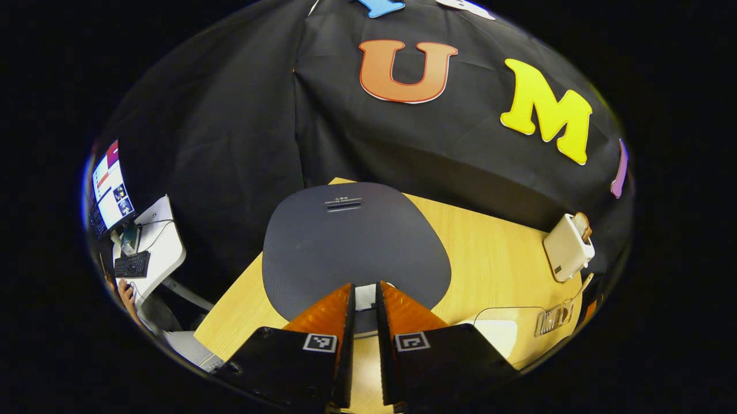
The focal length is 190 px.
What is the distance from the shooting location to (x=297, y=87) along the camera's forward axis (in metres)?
0.513

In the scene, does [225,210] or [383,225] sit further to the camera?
[225,210]

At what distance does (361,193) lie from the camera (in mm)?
270

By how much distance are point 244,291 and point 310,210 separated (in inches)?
11.12

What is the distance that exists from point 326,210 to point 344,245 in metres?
0.069

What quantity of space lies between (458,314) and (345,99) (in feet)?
2.400

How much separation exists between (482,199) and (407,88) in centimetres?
44.6

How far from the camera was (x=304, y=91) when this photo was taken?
52.3cm

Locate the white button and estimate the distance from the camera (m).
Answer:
(365, 296), 0.134 m

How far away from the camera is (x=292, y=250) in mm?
184

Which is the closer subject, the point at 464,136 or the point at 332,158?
the point at 464,136

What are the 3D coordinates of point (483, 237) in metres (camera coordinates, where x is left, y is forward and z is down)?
(-0.337, 0.446, 0.093)

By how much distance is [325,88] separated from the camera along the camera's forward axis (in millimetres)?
487

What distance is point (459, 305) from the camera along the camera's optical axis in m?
0.294

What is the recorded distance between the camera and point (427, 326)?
7.6cm

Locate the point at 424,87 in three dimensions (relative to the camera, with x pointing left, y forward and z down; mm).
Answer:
(-160, 381, -387)

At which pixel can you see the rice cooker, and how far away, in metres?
(351, 244), 0.196 metres

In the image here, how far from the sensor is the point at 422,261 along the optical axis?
0.182m

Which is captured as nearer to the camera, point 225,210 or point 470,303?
point 470,303
